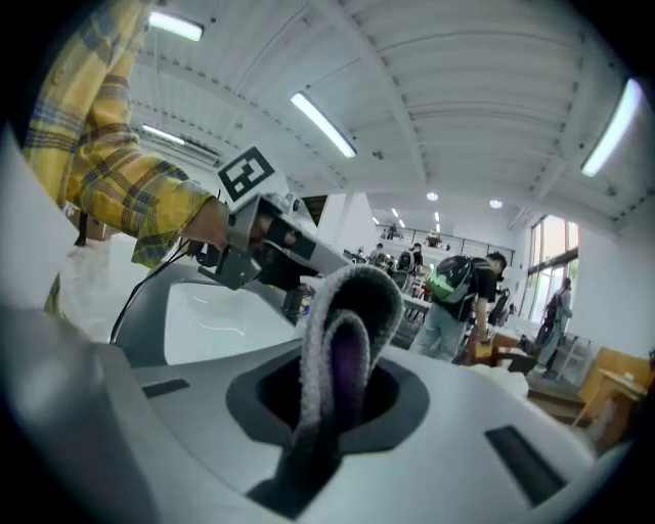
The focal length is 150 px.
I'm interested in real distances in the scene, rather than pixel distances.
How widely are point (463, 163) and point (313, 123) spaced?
94.46 inches

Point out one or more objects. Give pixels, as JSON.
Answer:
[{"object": "cloth", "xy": [343, 342]}]

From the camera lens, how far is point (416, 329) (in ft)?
7.027

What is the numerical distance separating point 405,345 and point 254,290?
8.076 ft

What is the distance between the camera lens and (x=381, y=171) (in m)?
2.758

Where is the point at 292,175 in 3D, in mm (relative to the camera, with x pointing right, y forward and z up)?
(-1130, 3992, 2502)

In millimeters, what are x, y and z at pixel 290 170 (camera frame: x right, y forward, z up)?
(-1123, 3725, 2501)

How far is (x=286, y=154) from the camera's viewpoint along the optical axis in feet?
9.808

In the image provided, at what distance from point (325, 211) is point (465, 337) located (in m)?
4.403

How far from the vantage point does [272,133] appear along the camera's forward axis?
2334 millimetres

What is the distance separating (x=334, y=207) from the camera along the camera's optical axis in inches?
165.98

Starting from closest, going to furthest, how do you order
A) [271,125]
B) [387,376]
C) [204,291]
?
[387,376] < [204,291] < [271,125]

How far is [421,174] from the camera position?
2160 mm

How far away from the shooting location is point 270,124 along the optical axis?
6.833 ft

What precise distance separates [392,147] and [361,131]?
21.71 inches

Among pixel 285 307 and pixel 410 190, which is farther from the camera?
pixel 410 190

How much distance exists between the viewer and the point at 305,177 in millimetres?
3953

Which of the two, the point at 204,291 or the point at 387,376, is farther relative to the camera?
the point at 204,291
